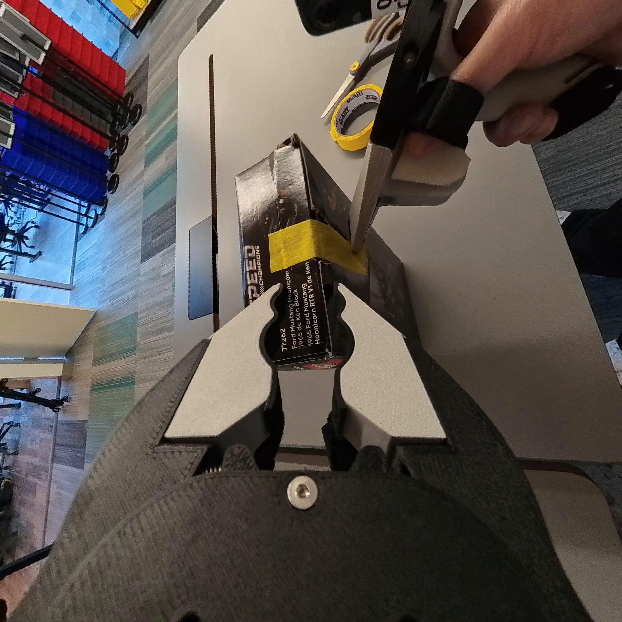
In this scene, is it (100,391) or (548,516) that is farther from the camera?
(100,391)

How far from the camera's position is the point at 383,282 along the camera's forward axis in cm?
25.9

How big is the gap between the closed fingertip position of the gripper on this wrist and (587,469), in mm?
1114

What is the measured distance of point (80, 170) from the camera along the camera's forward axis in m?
3.05

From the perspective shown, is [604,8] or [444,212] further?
[444,212]

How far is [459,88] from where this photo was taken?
0.444ft

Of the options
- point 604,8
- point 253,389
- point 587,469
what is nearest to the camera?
point 253,389

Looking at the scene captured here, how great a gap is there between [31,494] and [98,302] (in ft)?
8.31

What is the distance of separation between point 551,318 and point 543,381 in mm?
69

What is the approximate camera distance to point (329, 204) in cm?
18.3

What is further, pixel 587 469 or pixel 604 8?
pixel 587 469

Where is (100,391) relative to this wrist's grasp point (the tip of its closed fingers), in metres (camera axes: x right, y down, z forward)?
(-2.054, 0.804, 2.395)

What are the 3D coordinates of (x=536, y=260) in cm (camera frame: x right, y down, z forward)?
(25.9, -5.8, 29.9)

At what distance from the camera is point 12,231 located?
481.9 cm

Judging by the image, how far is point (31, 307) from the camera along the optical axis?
2478mm

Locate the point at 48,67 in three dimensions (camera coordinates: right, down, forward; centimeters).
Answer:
(-283.6, -262.9, 282.2)

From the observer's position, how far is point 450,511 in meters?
0.05

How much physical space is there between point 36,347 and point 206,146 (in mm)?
3581

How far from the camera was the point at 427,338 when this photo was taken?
0.35 m

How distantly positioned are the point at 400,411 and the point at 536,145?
4.352 ft

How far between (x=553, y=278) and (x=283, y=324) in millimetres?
319

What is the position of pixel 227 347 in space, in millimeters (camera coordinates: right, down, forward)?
(-29, 13, 91)

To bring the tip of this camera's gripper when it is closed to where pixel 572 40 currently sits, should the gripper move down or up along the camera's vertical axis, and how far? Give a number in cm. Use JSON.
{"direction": "up", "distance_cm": 11.0}

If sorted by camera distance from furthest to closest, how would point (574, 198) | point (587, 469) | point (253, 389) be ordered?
point (574, 198), point (587, 469), point (253, 389)

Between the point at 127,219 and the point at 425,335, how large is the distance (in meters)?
3.39

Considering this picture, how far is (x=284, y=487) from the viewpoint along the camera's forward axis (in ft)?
0.17

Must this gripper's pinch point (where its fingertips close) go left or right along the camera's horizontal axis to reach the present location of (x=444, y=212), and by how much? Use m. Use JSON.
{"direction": "right", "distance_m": 0.186}
